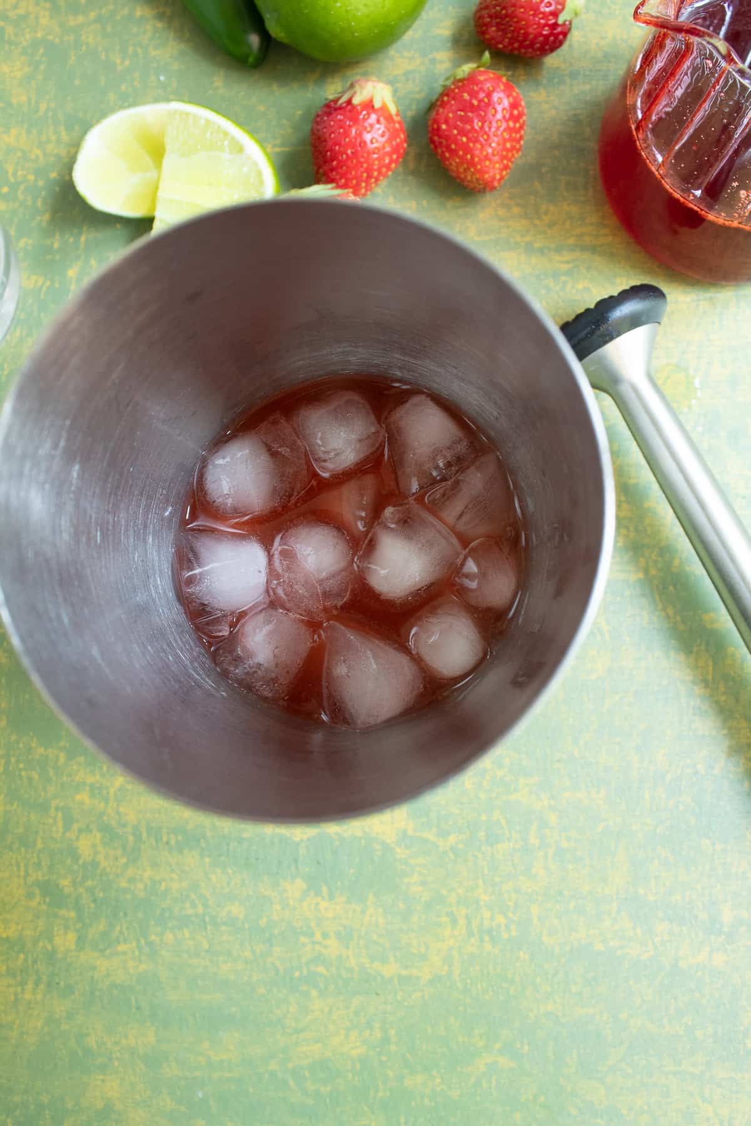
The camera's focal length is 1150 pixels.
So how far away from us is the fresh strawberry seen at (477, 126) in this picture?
around 307 mm
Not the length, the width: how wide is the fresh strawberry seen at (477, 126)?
around 26 mm
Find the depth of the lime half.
around 315 mm
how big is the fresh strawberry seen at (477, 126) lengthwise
around 37 mm
